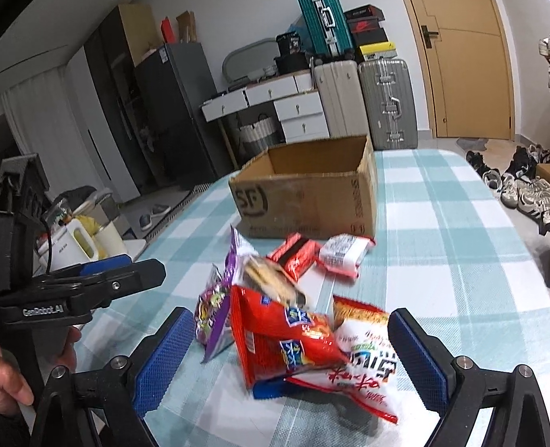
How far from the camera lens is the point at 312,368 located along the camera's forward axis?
0.16 m

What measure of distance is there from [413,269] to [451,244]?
0.259ft

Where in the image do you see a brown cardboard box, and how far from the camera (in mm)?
[308, 191], 335 mm

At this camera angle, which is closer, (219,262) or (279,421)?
(279,421)

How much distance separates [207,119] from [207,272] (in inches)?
84.86

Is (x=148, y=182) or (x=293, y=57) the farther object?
(x=148, y=182)

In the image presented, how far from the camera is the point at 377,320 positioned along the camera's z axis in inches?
7.05

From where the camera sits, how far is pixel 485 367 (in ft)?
0.45

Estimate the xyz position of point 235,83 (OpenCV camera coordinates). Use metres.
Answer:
(-0.439, -1.508, 2.333)

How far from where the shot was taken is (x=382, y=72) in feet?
4.99

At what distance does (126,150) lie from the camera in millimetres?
2769

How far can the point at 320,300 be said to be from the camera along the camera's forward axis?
11.14 inches

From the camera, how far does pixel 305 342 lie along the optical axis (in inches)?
6.21

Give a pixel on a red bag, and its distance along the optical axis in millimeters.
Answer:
(284, 340), 164 millimeters

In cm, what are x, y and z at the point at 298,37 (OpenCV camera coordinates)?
(16.8, -157.8, 165.1)

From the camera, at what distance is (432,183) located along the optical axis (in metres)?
0.43

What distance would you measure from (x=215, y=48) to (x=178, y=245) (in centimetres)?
258.2

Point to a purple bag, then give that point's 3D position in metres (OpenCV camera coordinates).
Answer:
[215,312], at (-0.062, 0.091, 0.240)

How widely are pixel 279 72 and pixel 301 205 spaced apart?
6.803 ft

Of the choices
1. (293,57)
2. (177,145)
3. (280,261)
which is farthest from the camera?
(177,145)
